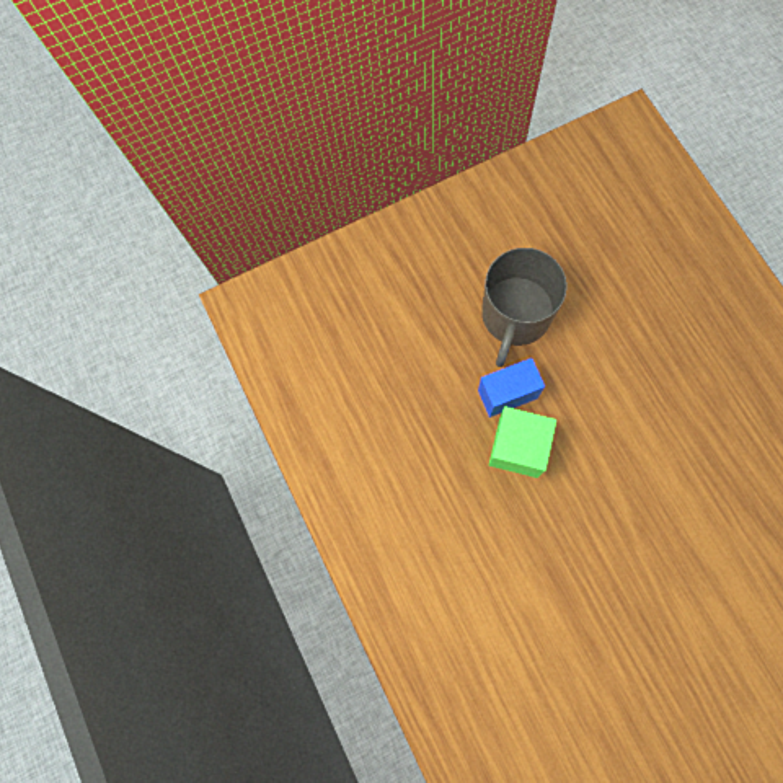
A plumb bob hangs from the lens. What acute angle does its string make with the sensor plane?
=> 74°
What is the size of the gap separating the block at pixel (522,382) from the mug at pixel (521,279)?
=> 0.2 in
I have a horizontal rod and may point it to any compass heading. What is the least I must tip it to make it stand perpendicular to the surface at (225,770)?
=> 0°
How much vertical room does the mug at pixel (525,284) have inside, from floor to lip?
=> 2.9 in
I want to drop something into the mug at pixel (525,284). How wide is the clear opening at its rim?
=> 3.4 in
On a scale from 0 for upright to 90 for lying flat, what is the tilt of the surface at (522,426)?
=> 90°
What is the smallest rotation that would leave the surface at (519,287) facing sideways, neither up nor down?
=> 88°
